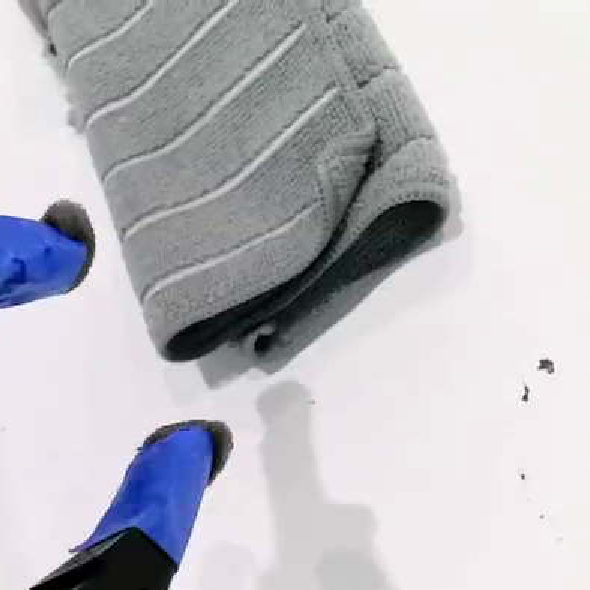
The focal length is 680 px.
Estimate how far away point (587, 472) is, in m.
0.16
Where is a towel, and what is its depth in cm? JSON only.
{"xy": [234, 150], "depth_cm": 19.2}
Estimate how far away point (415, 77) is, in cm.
19.4
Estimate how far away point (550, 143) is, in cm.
17.3
